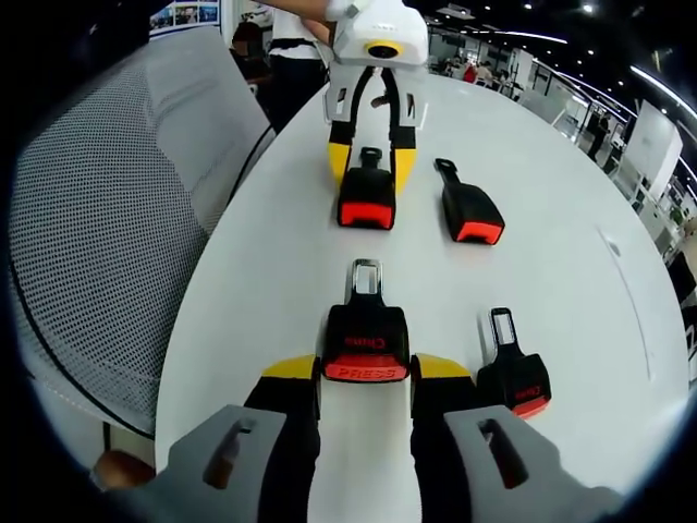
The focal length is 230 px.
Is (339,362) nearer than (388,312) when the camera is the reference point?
Yes

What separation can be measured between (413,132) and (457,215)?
8.8cm

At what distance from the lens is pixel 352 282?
0.168 m

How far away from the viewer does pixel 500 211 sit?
9.40 inches

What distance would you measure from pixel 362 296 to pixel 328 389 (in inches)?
2.56

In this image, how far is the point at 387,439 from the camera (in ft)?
0.352

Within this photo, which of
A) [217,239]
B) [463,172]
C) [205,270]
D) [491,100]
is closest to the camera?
[205,270]

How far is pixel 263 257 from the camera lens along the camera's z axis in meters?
0.185

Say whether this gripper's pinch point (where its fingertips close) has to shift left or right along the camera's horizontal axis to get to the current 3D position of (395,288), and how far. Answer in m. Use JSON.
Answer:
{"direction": "right", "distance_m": 0.026}

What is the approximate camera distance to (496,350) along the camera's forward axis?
128 millimetres

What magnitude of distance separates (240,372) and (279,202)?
0.558 ft

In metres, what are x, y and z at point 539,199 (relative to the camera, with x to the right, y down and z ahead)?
(0.290, -0.096, 0.272)

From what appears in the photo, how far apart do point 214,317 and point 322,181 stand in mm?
184

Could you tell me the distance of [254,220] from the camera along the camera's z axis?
0.696 feet

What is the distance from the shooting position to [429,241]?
203mm

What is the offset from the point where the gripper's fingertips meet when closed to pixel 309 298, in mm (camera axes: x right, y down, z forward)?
(-38, -35, 39)

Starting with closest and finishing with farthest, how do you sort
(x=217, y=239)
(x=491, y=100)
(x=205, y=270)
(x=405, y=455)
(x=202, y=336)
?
(x=405, y=455), (x=202, y=336), (x=205, y=270), (x=217, y=239), (x=491, y=100)

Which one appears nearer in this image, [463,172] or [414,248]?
[414,248]

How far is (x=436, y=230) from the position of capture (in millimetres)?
212

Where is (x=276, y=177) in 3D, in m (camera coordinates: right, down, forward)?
(-0.098, -0.103, 0.260)

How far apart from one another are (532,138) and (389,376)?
30.44 inches

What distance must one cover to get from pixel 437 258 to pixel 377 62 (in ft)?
0.596

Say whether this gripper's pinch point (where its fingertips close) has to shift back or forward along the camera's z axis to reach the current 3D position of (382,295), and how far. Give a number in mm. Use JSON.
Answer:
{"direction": "forward", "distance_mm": 42}

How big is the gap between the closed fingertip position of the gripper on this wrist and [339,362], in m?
0.018

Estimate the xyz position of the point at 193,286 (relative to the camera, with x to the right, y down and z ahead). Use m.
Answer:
(-0.141, 0.022, 0.164)

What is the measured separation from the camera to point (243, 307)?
15.7 centimetres

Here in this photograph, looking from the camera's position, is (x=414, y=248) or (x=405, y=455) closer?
(x=405, y=455)
